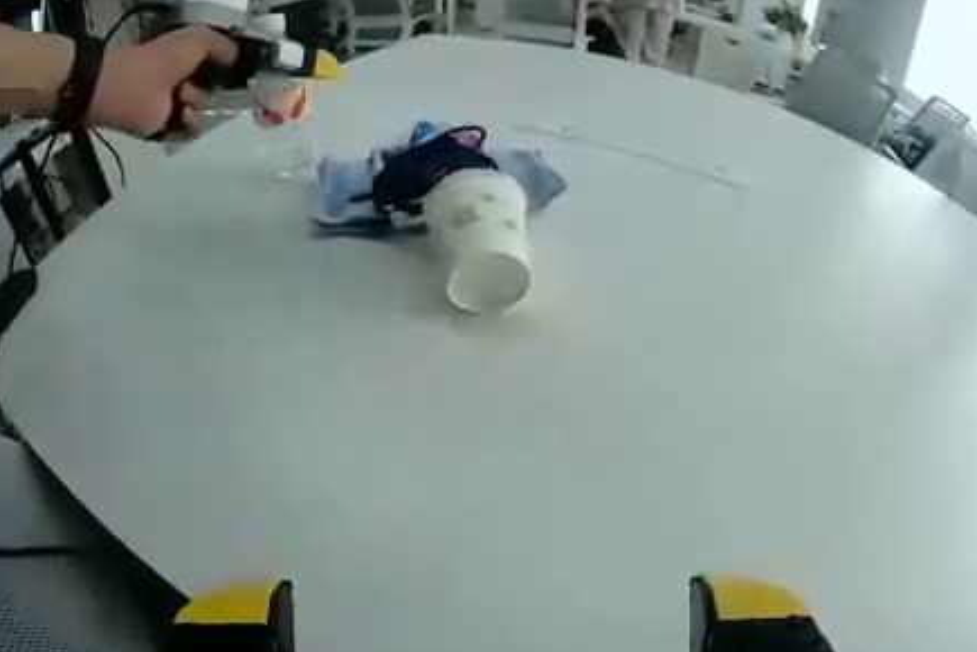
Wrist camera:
Does the white paper cup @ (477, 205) come in narrower than 0.08 m? Return a boolean.
=> true
i want the blue cloth @ (342, 178) where the white paper cup @ (477, 205) is. how far left/right, up/down and forward/back in camera terms? (in meters)
=> right 0.125 m / down 0.074 m / back 0.104 m
